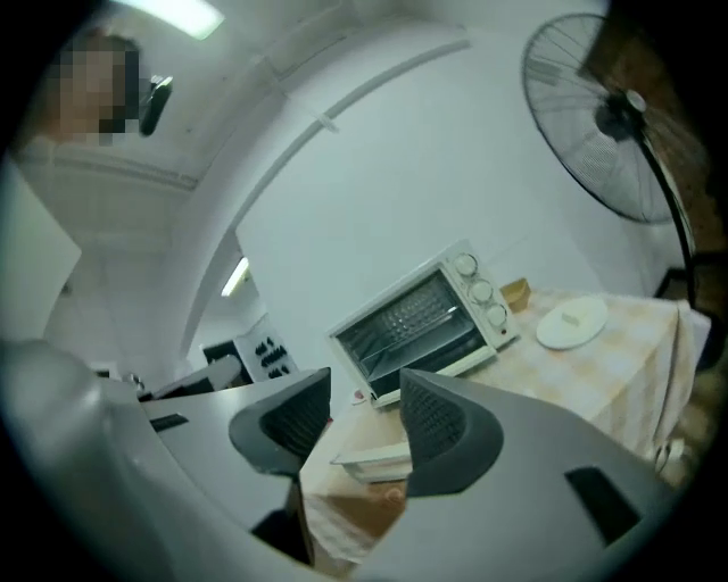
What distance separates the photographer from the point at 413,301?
570 millimetres

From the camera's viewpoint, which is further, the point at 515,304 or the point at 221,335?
the point at 221,335

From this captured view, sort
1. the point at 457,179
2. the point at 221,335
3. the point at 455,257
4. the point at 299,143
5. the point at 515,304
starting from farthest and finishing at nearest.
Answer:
1. the point at 221,335
2. the point at 299,143
3. the point at 457,179
4. the point at 515,304
5. the point at 455,257

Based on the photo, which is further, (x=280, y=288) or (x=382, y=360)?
(x=280, y=288)

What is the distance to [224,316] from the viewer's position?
11.248ft

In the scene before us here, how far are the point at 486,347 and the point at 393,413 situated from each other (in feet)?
0.90

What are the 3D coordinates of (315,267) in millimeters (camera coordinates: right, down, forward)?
(-255, -103, 870)

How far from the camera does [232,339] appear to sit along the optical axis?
11.120 ft

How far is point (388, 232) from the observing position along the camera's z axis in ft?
2.40

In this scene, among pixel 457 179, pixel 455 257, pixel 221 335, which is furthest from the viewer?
pixel 221 335

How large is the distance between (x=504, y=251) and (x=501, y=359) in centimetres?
49.1

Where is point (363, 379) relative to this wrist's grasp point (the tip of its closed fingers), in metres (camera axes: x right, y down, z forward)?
(0.004, 0.191, 0.318)

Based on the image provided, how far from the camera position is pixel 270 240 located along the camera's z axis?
975 millimetres

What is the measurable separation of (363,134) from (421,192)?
477mm

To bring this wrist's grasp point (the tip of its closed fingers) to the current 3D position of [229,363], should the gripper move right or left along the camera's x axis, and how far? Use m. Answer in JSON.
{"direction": "left", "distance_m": 0.131}

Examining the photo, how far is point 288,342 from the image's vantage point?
3.211ft

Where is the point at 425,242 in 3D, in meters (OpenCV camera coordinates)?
(0.256, -0.187, 0.680)

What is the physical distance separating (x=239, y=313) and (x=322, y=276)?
4.02 meters

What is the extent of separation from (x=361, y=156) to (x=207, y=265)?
1561mm

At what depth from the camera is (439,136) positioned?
610 mm

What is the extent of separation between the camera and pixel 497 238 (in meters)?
0.57

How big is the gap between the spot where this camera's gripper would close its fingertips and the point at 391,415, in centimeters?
37.9

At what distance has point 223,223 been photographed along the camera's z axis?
43.62 inches

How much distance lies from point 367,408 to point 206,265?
5.760 ft

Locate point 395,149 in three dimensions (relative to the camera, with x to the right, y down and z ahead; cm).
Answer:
(14.7, -66.4, 68.7)

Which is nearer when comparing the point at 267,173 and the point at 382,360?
the point at 382,360

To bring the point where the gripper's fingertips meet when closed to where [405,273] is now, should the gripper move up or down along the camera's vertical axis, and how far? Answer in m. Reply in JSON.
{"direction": "up", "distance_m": 0.113}
